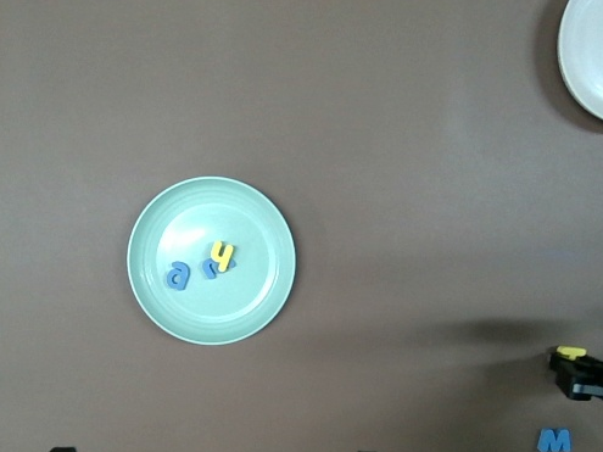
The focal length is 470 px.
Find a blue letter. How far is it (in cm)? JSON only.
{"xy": [551, 442], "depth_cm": 60.5}
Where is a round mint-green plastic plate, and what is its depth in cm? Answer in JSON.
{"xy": [199, 212], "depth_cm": 57.1}
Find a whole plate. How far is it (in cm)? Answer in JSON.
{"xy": [597, 26], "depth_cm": 54.2}
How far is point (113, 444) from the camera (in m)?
0.615
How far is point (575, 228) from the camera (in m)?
0.577
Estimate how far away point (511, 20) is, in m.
0.549
